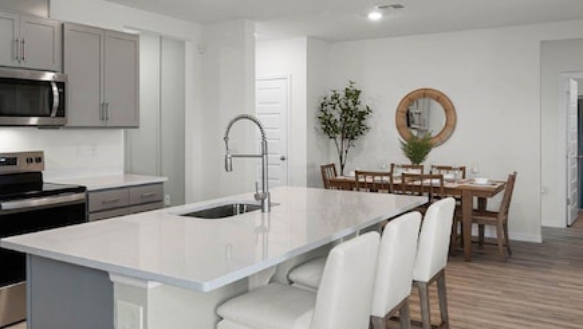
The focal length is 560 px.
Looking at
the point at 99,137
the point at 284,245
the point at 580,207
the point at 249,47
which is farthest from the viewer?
the point at 580,207

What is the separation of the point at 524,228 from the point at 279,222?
208 inches

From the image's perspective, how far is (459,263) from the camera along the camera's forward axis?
581 cm

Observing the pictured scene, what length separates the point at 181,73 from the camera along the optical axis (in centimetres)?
637

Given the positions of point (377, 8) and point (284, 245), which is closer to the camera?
point (284, 245)

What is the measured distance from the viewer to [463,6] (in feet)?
18.8

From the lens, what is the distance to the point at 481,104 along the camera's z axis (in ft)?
23.8

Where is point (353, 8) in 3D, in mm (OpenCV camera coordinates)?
(625, -1592, 5793)

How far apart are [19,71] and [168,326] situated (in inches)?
109

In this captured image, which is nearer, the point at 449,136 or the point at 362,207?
the point at 362,207

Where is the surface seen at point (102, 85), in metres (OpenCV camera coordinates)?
(-1.63, -0.68, 4.72)

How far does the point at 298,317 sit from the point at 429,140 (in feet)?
18.2

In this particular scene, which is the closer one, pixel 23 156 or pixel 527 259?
pixel 23 156

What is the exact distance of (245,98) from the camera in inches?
242

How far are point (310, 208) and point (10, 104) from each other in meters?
2.35

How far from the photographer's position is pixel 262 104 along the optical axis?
313 inches

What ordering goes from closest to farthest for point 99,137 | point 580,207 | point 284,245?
1. point 284,245
2. point 99,137
3. point 580,207

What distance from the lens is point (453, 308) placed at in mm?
4359

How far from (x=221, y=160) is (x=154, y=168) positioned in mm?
759

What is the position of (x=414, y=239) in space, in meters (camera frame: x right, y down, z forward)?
(0.59, 0.36, 2.77)

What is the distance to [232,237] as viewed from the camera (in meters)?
2.38

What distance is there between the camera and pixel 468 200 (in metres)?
5.97

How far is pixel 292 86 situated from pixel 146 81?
2.21m
